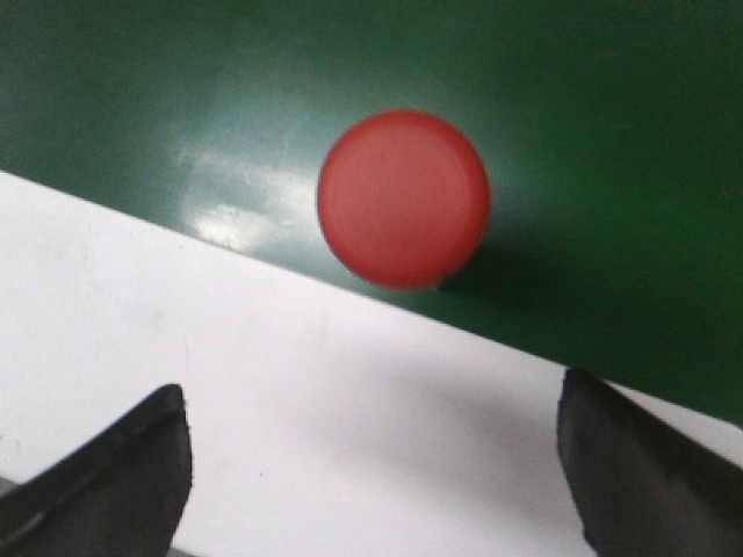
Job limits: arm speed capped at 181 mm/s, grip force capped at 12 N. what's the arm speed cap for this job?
The arm speed cap is 181 mm/s.
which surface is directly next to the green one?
The white surface is directly next to the green one.
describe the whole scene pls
The upper part is a shiny dark green surface with a bright light reflection on it, and the lower part is a white surface with a slanted edge between them. A round red object sits on the green near that edge. Two dark, blurry gripper fingers come in from the bottom left and bottom right corners.
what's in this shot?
A close view from above of a round red object on a glossy dark green surface, with a white area alongside and two dark gripper fingers at the bottom.
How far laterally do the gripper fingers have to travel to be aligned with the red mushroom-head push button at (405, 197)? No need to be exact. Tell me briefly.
Best guess: 3 millimetres right.
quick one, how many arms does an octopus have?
An octopus has eight arms.
